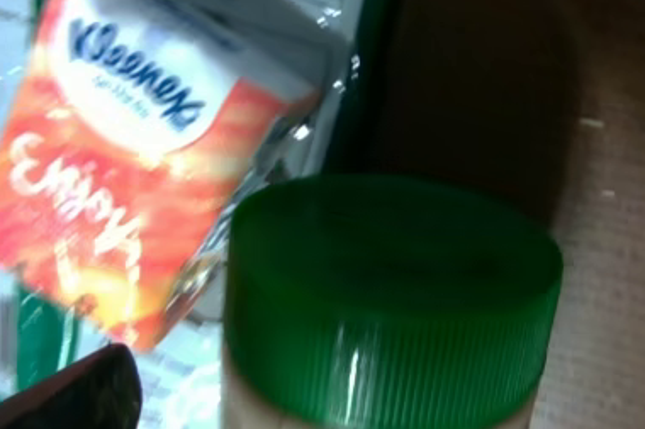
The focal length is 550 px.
Input: So how far away from us is the lid in this picture?
Output: 9.1 centimeters
Input: In the gripper frame, what's the up/down move from the current aim to the lid?
Output: 2.0 centimeters up
